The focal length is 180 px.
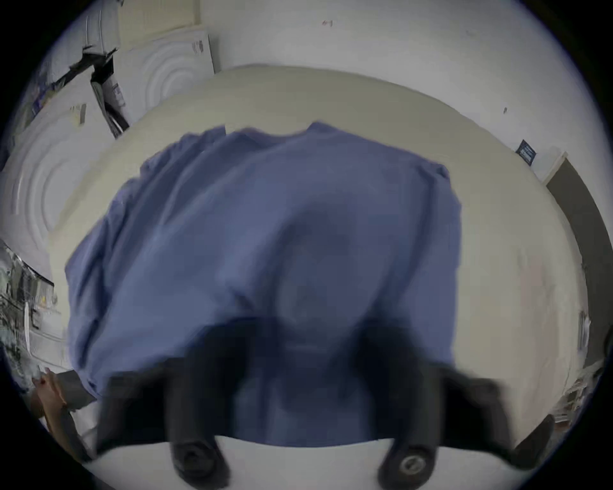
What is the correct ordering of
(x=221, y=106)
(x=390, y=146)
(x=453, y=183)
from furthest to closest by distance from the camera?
(x=221, y=106)
(x=390, y=146)
(x=453, y=183)

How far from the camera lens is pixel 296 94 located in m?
0.309

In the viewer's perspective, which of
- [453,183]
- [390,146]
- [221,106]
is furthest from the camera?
[221,106]

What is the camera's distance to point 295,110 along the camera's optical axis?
258 mm

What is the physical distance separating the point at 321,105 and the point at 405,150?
181mm

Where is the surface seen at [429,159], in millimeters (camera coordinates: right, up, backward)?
(185, 130, -211)

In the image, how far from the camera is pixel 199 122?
0.805 feet

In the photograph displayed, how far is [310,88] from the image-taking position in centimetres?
34.0

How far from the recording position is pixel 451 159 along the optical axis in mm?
225

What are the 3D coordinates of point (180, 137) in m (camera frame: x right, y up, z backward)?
(-0.216, 0.185, -0.223)

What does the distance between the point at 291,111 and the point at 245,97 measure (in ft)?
0.534

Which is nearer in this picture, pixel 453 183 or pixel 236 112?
pixel 453 183

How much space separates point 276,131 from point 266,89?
0.269 metres

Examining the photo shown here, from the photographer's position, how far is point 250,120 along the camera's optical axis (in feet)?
0.775

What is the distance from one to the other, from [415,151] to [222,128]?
31.2 cm

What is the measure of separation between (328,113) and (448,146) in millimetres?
244

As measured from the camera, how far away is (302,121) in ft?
0.770

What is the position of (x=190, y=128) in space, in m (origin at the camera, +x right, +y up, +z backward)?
(-0.211, 0.213, -0.238)

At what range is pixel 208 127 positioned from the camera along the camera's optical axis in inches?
9.11

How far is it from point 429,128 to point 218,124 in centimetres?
42.2

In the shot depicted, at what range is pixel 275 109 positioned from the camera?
25.8 cm

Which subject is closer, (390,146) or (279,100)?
(390,146)
